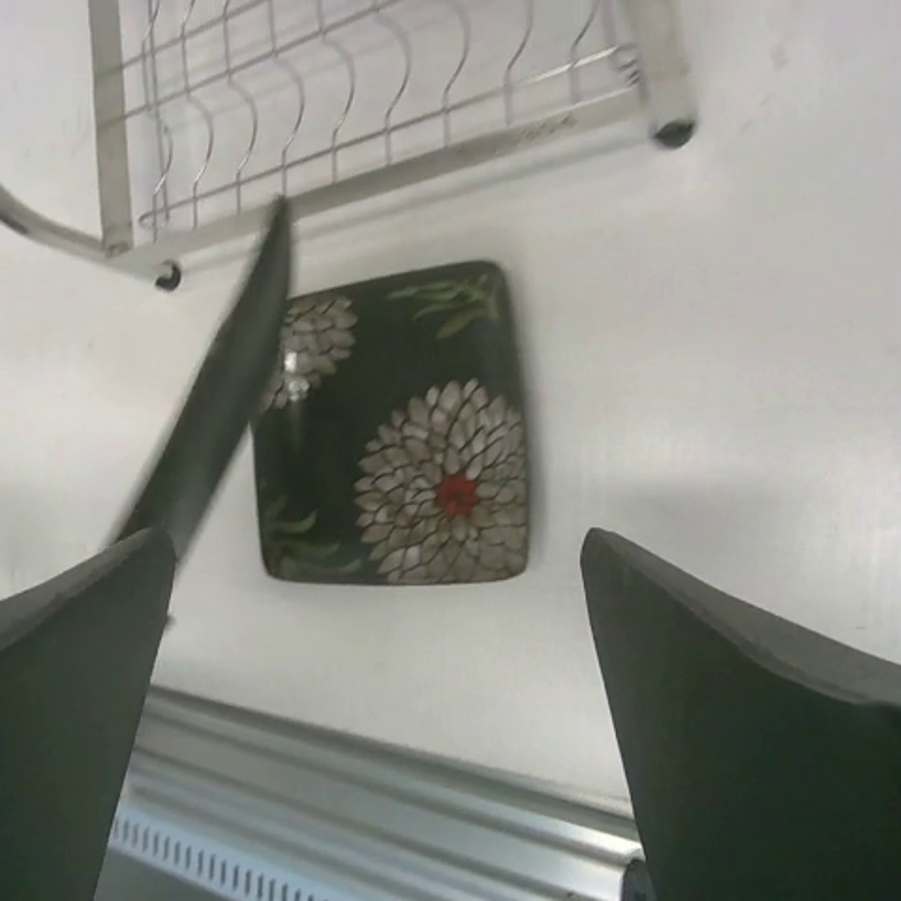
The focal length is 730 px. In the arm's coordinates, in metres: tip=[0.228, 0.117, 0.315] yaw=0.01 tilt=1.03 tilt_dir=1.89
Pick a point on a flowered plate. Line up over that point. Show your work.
Flowered plate: pixel (389, 427)
Going straight down, the gripper lands at: (612, 524)
Gap right in the image ≈ -0.138 m
Gap up in the image ≈ 0.062 m
Image right, in the arm's axes = (cos(yaw), sin(yaw)) = (cos(0.01), sin(0.01)) = (1.000, 0.010)
Image up, in the arm's axes = (-sin(yaw), cos(yaw)) = (-0.010, 1.000)
Move = gap right × image right + gap up × image up = -0.138 × (1.000, 0.010) + 0.062 × (-0.010, 1.000) = (-0.139, 0.061) m
Goal = tip + move = (0.228, 0.117) + (-0.139, 0.061) = (0.089, 0.178) m
Length of the move = √((-0.139)² + 0.061²) = 0.152 m
Lined up before the move (within 0.02 m)? 0.152 ≥ 0.02, so no
